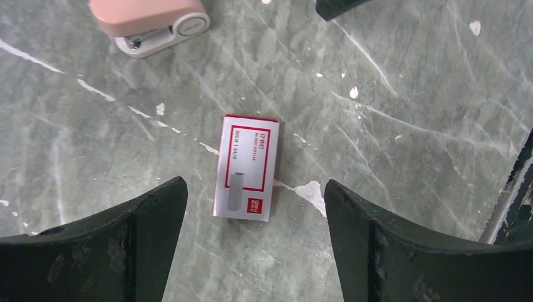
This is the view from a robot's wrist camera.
<question>the box seen at (249, 141), width</question>
<answer>39 mm</answer>
<question>Figure out the length of the box seen at (249, 141).</question>
<answer>69 mm</answer>
<question>How far does the camera sit from the box seen at (249, 141)?</question>
<answer>185 mm</answer>
